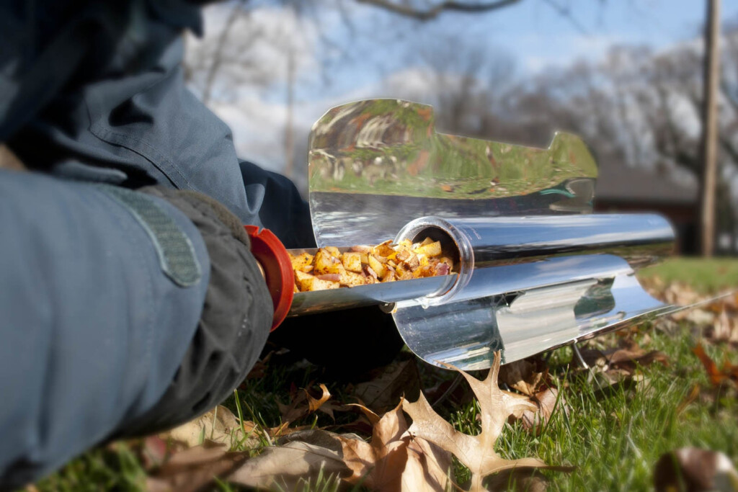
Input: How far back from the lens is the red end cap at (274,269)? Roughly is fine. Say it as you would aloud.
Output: Seventy-seven centimetres
